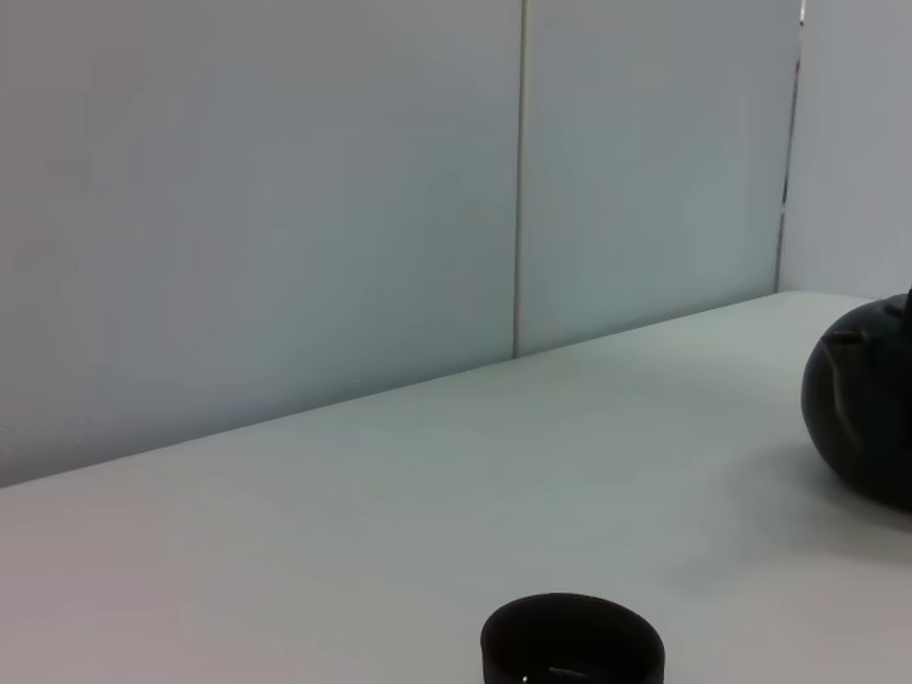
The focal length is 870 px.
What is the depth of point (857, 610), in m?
0.316
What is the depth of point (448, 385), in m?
0.594
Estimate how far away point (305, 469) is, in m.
0.449
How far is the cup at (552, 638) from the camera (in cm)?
25.1
